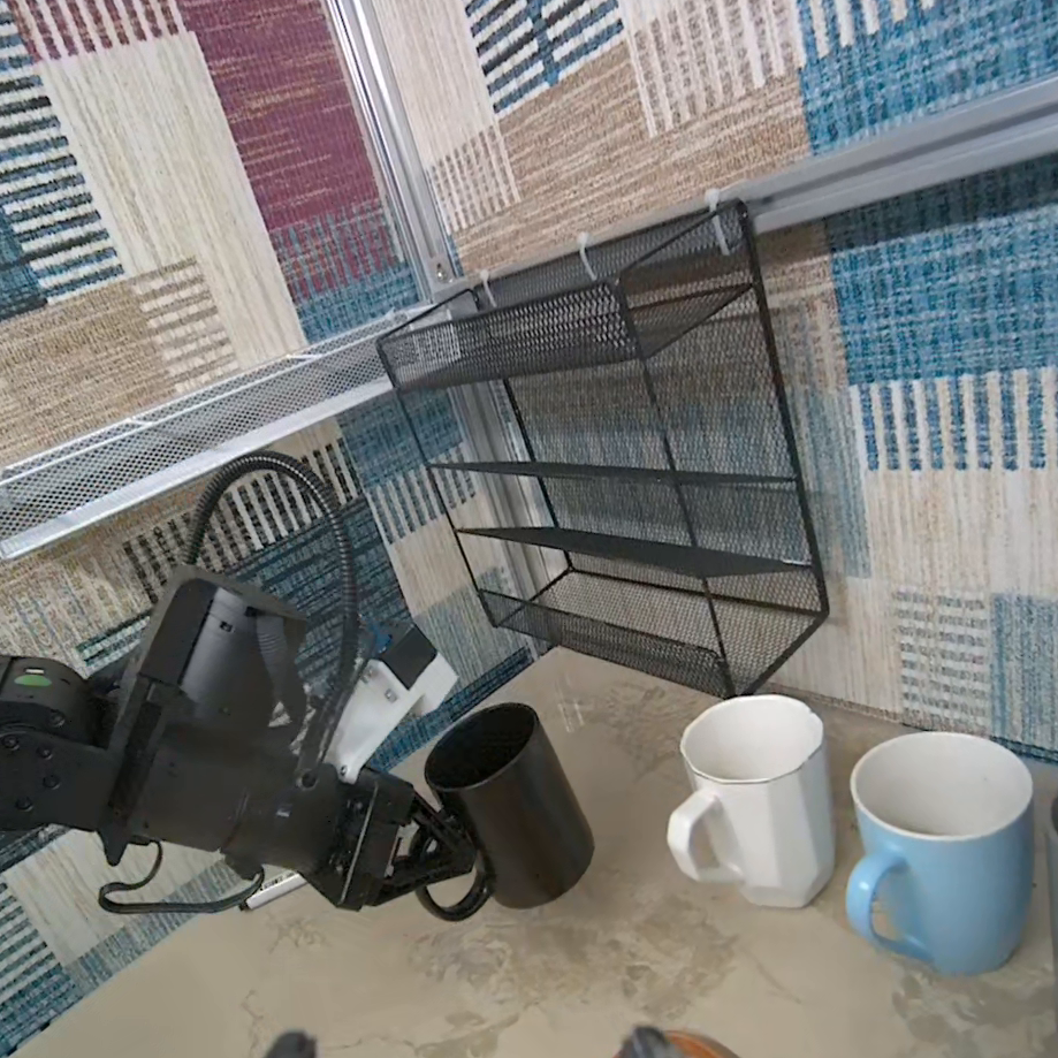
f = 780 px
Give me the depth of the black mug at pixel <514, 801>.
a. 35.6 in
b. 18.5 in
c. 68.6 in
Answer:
b
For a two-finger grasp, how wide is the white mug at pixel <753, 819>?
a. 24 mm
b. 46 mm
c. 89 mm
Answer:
c
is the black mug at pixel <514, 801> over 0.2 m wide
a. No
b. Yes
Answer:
a
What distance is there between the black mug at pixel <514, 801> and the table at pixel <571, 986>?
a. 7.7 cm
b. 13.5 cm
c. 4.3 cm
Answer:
b
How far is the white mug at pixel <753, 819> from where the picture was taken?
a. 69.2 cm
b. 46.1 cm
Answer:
b
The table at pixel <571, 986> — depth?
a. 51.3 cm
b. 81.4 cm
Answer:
a
